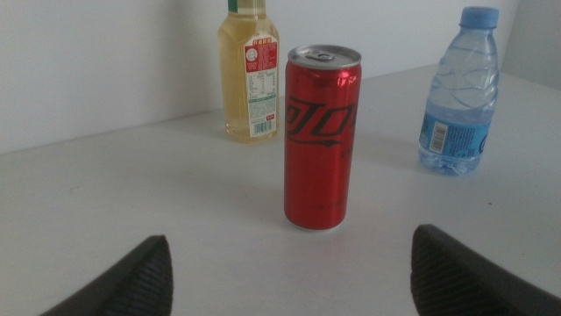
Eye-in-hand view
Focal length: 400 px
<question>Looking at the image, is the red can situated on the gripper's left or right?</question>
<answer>Right</answer>
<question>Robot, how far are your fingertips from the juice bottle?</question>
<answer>About 35.1 centimetres</answer>
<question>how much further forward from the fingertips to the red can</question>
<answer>About 17.8 centimetres</answer>
